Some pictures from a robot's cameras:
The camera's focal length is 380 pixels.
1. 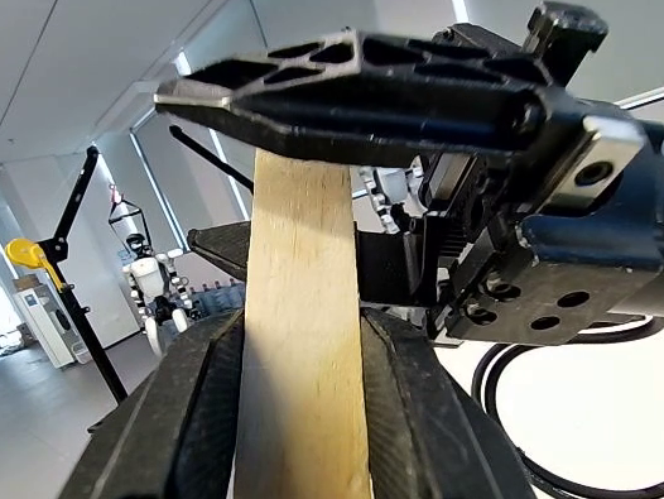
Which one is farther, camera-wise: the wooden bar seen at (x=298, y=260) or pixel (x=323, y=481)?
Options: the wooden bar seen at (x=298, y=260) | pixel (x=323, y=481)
the wooden bar seen at (x=298, y=260)

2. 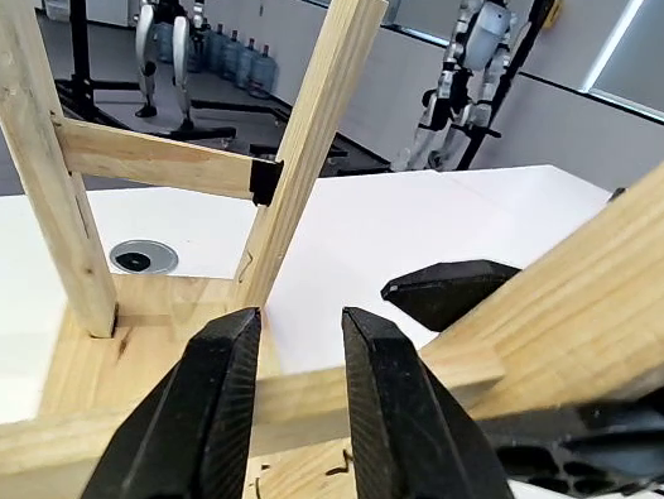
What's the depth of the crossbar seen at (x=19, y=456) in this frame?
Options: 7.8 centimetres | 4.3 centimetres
7.8 centimetres

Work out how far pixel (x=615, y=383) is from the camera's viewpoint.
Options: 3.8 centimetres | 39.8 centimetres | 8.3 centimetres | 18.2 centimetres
8.3 centimetres

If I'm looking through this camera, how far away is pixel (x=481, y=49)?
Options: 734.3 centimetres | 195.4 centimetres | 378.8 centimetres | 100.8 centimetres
195.4 centimetres

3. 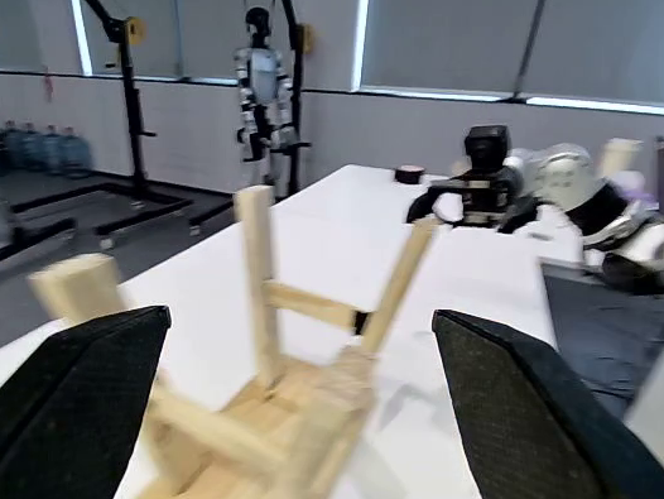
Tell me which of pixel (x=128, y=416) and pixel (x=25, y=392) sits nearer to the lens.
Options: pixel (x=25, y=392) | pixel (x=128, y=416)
pixel (x=25, y=392)

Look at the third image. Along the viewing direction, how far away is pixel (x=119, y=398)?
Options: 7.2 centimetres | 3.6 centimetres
7.2 centimetres

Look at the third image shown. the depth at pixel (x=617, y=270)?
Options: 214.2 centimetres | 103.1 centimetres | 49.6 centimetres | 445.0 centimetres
49.6 centimetres

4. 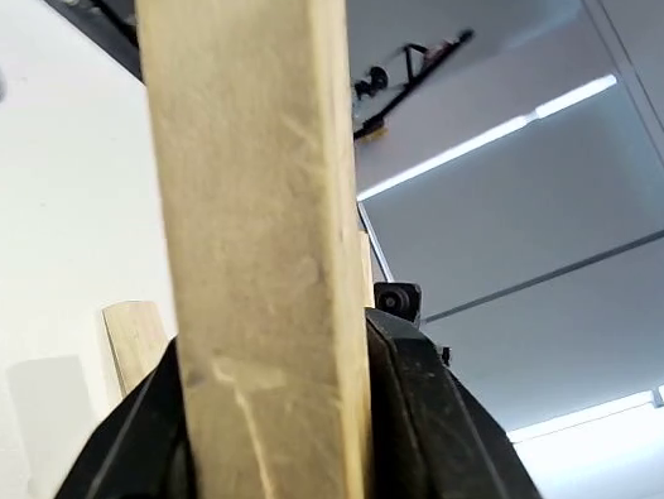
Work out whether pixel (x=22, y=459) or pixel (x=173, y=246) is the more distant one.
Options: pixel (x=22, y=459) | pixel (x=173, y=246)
pixel (x=22, y=459)

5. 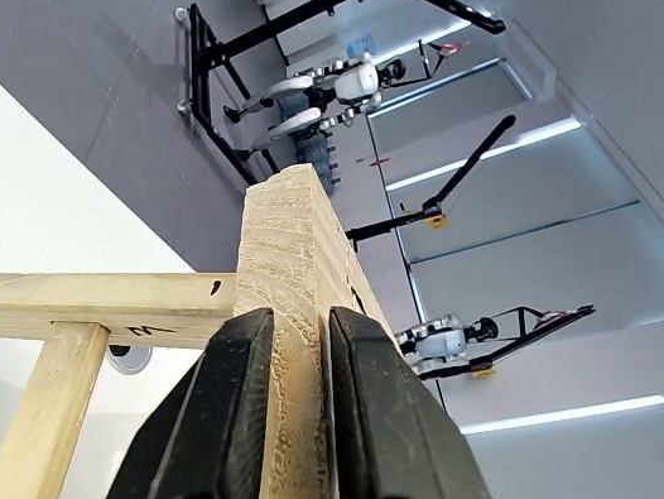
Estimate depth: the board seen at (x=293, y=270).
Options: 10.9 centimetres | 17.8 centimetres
10.9 centimetres

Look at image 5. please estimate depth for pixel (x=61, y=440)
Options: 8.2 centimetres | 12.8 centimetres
12.8 centimetres

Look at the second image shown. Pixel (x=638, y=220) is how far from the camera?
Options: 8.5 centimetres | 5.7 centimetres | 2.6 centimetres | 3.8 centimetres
8.5 centimetres

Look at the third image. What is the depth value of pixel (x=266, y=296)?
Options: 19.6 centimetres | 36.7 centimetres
36.7 centimetres

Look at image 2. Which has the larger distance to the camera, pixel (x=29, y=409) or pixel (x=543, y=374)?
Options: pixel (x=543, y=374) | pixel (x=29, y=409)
pixel (x=29, y=409)

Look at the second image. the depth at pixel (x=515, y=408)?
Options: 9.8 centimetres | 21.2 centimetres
9.8 centimetres

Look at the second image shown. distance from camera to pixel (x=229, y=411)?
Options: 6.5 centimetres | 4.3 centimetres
6.5 centimetres

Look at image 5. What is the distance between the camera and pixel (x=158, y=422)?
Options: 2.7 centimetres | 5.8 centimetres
5.8 centimetres

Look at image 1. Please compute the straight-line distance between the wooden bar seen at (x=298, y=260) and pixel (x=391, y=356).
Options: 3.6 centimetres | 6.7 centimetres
3.6 centimetres

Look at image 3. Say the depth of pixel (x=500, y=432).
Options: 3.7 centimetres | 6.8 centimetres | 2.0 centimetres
6.8 centimetres

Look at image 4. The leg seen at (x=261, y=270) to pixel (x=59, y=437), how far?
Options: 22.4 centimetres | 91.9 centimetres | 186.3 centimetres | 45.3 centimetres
22.4 centimetres

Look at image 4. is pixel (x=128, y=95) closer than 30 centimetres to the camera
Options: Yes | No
No

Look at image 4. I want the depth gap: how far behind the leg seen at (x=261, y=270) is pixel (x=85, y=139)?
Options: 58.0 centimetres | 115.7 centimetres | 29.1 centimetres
29.1 centimetres

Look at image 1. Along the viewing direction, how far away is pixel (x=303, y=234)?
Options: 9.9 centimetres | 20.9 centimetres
9.9 centimetres

